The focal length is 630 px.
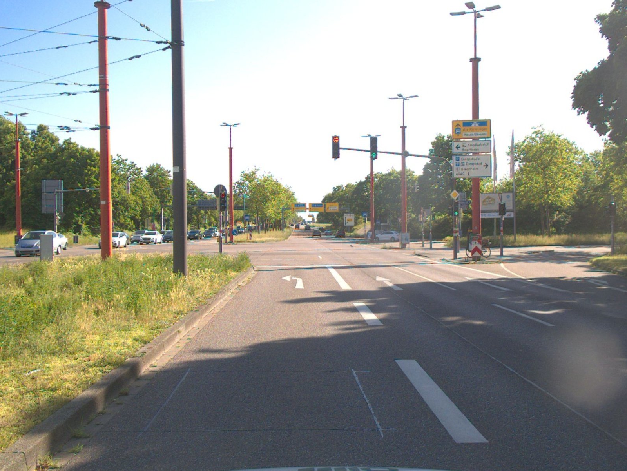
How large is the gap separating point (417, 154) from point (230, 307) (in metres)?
23.8

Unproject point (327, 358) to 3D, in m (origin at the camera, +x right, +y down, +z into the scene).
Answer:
(0.17, 1.42, 7.68)

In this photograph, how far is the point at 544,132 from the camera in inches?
2378

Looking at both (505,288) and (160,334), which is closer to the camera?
(160,334)

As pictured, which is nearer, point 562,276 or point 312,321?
point 312,321

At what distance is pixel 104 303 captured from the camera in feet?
34.9

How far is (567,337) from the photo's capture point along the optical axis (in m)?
9.21

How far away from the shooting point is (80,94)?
2507 centimetres

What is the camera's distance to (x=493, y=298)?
14588 millimetres

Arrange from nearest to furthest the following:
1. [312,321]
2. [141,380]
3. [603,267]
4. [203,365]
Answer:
[141,380], [203,365], [312,321], [603,267]

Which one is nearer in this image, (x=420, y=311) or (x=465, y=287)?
(x=420, y=311)

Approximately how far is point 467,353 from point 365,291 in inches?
312

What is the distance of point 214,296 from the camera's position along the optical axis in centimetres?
1297

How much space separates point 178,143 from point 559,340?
9.21 metres

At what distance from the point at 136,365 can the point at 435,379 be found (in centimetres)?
310

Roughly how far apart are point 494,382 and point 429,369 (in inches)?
33.0

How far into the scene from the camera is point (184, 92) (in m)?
14.6

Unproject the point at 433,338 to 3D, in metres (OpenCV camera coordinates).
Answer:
(1.74, 1.43, 9.20)

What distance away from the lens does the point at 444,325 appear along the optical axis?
10477mm

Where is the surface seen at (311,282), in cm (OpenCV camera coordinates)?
(-6, 132, 1869)

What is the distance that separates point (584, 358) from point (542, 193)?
2230 inches

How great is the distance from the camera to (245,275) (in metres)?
19.5

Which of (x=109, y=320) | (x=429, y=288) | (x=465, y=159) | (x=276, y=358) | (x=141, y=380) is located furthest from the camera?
(x=465, y=159)
